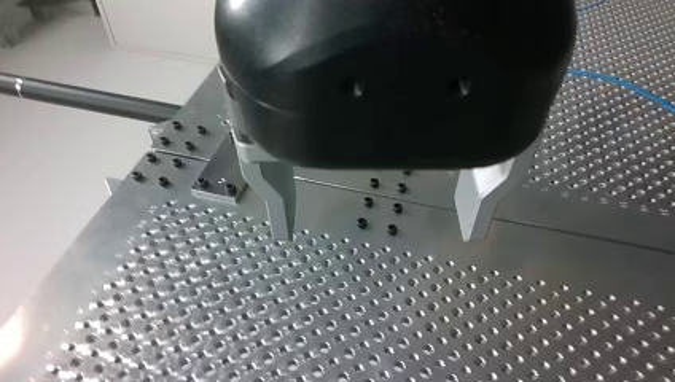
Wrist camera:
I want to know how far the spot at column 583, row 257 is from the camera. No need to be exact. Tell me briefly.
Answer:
Estimated at 18 in.
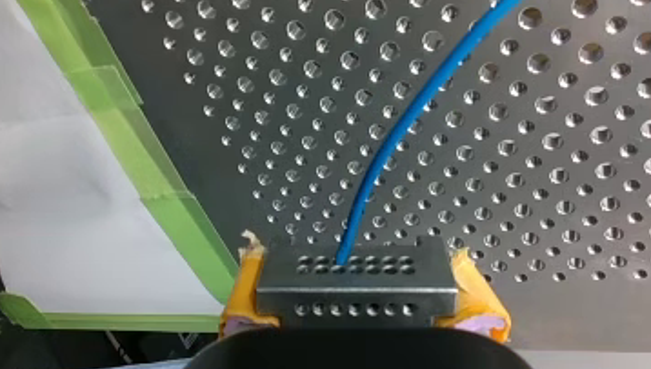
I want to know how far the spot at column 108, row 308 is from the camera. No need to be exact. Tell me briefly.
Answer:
Estimated at 20 in.
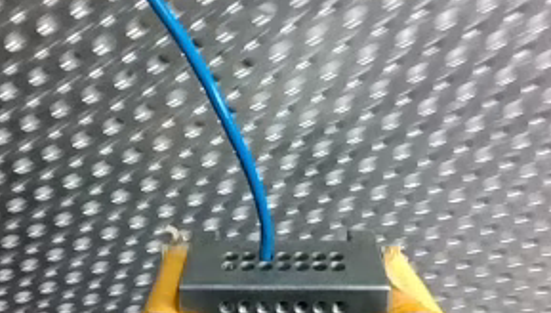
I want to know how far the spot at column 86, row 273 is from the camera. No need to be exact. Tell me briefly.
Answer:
Estimated at 14 in.
